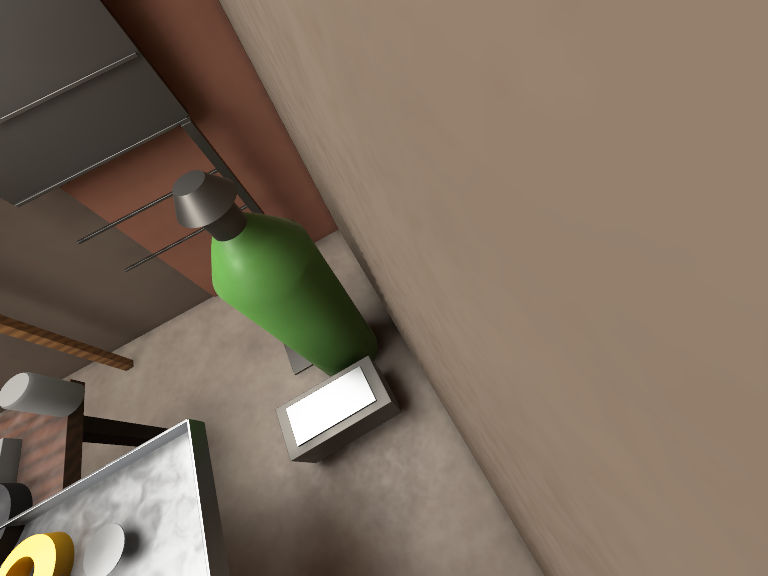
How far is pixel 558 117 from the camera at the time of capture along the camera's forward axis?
0.250 ft

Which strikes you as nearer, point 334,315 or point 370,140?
point 370,140

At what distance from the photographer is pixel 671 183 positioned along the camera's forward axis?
0.06 meters

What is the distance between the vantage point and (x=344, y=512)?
1349 mm

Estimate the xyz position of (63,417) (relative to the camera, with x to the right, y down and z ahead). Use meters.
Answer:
(-0.973, 0.393, 0.989)

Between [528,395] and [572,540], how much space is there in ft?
0.79

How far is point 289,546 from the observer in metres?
1.33

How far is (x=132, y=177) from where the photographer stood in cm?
137.4

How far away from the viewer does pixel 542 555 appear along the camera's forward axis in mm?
752

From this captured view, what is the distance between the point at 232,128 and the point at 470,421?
58.02 inches

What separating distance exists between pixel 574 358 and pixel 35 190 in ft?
5.66

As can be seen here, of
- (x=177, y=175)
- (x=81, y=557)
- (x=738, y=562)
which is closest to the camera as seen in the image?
(x=738, y=562)

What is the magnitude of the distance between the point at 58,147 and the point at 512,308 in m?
1.58

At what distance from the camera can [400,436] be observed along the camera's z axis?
1444mm

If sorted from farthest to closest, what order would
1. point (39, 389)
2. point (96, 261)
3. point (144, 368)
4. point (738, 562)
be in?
point (144, 368)
point (96, 261)
point (39, 389)
point (738, 562)

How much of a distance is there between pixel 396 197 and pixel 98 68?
4.339ft

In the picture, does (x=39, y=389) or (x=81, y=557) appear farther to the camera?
(x=39, y=389)

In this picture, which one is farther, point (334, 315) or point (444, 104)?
point (334, 315)

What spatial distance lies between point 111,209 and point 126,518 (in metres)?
1.24

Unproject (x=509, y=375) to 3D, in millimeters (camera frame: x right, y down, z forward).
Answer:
(87, 61, 227)

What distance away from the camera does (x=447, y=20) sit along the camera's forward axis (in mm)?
94

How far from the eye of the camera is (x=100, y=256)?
1573 millimetres

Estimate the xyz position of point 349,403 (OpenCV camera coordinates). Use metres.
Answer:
(-0.137, 0.458, 1.293)
